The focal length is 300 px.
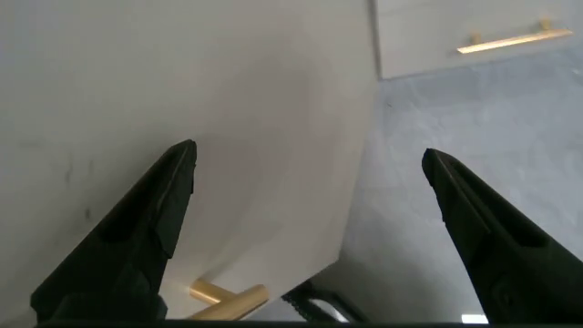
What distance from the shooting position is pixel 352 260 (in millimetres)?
694

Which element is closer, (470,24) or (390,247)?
(470,24)

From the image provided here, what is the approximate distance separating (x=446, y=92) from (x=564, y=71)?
8.89 inches

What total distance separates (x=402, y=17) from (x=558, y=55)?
17.35 inches

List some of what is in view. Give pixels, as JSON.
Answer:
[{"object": "handle", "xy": [228, 296]}]

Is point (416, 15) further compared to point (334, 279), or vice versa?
point (334, 279)

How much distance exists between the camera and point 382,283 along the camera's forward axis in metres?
0.665

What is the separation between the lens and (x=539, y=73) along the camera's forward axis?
0.642 metres

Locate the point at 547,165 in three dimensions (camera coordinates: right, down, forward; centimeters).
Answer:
(52.5, 0.4, 59.9)

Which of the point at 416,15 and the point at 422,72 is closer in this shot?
the point at 416,15

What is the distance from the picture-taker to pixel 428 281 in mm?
634

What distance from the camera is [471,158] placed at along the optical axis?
2.133 ft

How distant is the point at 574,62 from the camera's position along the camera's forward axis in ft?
2.050

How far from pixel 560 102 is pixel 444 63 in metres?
0.264

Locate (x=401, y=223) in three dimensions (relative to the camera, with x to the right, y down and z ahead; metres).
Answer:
(0.254, 0.137, 0.673)

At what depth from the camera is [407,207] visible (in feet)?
2.213

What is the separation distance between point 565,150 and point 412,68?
1.141 ft

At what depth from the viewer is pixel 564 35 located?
1.758 feet
